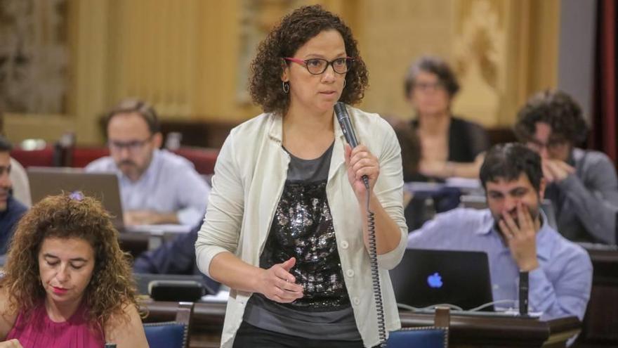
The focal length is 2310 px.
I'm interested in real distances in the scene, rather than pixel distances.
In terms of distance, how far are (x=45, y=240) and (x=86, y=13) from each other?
12.9 metres

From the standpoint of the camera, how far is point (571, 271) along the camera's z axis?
7605mm

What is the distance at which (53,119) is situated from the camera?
17953mm

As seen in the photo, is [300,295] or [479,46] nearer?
[300,295]

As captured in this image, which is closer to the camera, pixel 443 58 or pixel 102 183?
pixel 102 183

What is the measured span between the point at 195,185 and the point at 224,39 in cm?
640

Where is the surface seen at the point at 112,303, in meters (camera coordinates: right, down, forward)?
(-0.45, 0.30, 5.29)

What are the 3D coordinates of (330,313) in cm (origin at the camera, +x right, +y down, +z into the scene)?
(4, 28, 473)

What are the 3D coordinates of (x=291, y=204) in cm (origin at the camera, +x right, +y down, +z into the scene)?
(-4, 6, 483)

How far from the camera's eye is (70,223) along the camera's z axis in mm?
5328

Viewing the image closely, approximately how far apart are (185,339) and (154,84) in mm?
12201

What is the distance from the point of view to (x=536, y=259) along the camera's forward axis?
7.55 meters

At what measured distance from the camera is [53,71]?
59.7 feet

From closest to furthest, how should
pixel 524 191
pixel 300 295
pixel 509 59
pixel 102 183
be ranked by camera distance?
1. pixel 300 295
2. pixel 524 191
3. pixel 102 183
4. pixel 509 59

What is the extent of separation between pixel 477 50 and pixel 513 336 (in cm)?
871

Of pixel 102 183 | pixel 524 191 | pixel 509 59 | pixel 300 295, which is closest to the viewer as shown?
pixel 300 295

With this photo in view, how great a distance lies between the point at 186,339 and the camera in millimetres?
5887

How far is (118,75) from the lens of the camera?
18.3m

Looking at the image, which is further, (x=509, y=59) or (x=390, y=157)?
(x=509, y=59)

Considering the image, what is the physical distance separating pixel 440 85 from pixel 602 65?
0.91 metres

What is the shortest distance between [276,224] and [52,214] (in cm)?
74

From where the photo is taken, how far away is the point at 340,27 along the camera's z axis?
495cm

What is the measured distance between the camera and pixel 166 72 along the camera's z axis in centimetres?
1803
